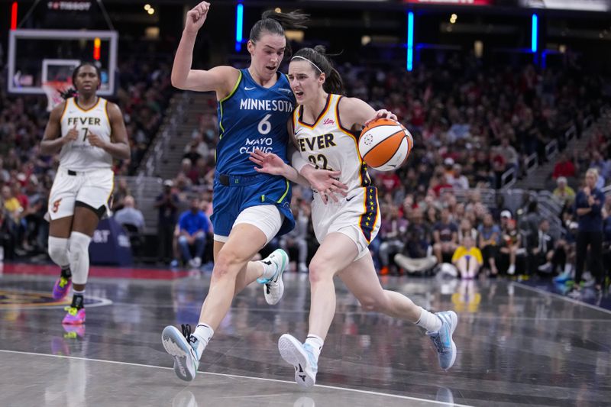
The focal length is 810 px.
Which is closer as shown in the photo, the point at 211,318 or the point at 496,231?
the point at 211,318

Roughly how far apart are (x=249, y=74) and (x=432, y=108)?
18903mm

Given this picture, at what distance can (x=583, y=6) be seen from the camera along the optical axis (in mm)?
20906

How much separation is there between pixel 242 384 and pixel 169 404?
679mm

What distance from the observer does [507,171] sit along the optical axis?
67.6ft

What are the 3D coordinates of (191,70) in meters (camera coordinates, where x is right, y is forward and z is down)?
(-0.73, 5.20, -0.85)

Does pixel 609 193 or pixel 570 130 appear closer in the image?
pixel 609 193

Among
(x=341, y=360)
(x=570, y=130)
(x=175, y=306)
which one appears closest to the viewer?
(x=341, y=360)

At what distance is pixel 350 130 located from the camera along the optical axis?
535 centimetres

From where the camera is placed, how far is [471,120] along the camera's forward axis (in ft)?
77.2

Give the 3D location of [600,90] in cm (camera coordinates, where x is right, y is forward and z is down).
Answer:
(947, 2598, -362)

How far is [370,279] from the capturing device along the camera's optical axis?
17.6 ft

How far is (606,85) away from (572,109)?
2.88 metres

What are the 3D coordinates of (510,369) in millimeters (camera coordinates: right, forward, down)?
(1465, 5789, 1184)

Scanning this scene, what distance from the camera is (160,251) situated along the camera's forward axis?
17.1 metres

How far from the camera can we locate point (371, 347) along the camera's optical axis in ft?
21.7

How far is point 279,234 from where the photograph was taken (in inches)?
228

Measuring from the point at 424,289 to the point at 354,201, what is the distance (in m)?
7.68

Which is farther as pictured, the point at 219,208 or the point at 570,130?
the point at 570,130

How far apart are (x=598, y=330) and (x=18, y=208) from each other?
1315cm

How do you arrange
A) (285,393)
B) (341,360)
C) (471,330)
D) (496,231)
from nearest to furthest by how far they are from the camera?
1. (285,393)
2. (341,360)
3. (471,330)
4. (496,231)

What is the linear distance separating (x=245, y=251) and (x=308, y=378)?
921mm

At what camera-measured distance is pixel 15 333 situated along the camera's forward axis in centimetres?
673
